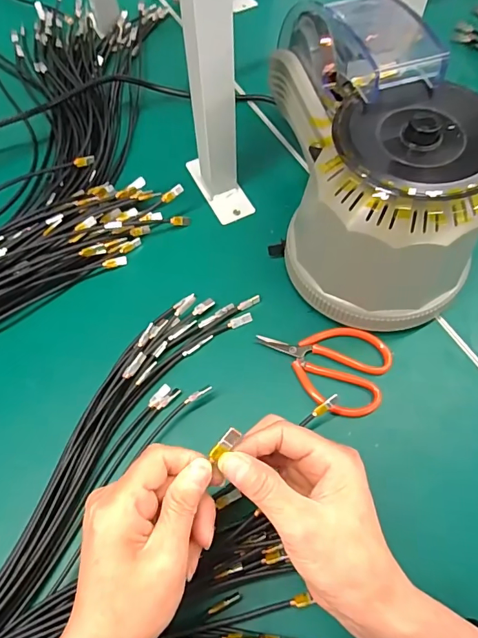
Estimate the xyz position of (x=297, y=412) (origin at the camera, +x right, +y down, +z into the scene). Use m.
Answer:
(0.049, 0.079, 0.360)

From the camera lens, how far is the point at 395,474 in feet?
1.152

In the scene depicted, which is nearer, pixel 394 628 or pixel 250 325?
pixel 394 628

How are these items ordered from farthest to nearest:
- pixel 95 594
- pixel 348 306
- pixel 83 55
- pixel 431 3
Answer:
pixel 431 3 → pixel 83 55 → pixel 348 306 → pixel 95 594

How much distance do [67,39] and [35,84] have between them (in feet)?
0.284

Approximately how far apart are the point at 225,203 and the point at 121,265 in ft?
0.424

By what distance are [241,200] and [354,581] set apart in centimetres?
37.6

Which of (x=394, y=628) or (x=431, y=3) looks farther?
(x=431, y=3)

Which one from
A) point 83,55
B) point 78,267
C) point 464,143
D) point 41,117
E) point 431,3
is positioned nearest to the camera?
point 464,143

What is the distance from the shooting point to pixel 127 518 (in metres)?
0.208

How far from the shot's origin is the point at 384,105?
1.082ft

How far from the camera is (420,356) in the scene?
0.381 meters

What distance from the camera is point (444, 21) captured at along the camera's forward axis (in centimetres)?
63.2

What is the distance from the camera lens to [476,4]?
646mm

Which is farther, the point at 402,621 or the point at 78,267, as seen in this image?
the point at 78,267

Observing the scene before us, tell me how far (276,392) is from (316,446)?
0.134 metres

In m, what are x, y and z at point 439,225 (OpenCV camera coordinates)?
(0.137, -0.063, 0.311)

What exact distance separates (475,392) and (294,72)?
1.067 feet

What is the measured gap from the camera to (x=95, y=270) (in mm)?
435

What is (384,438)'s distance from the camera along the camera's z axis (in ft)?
1.172

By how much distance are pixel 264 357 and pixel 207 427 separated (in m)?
0.080

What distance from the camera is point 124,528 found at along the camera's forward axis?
207 millimetres

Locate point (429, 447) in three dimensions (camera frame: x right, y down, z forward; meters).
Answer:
(0.156, 0.106, 0.356)
